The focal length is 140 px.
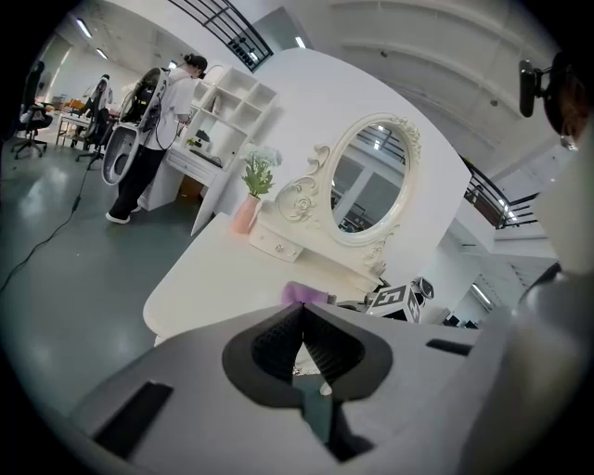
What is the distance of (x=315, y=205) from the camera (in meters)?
0.539

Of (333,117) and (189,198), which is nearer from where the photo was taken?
(333,117)

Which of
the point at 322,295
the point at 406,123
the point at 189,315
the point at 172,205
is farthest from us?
the point at 172,205

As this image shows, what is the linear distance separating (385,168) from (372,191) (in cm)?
64.1

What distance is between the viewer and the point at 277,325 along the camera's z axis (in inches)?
2.90

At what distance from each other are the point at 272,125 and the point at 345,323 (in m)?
2.060

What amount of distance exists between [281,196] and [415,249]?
1.023 m

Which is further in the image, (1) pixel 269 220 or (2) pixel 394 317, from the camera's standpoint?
(1) pixel 269 220

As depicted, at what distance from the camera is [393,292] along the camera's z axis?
0.637ft

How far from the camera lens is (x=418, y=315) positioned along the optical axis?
0.164 metres

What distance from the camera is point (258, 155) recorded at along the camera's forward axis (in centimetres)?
32.4

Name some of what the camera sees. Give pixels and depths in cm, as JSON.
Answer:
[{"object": "cloth", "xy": [305, 293], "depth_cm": 28.8}]

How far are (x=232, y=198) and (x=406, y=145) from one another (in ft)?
6.048

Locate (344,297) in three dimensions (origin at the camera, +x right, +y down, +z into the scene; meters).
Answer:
(0.177, 0.244, 0.504)

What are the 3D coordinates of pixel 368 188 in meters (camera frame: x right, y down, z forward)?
(1.635, -1.086, 3.001)

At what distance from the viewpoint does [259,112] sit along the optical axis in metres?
1.291

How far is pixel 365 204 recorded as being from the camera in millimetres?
3092

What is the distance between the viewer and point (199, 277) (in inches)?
8.25
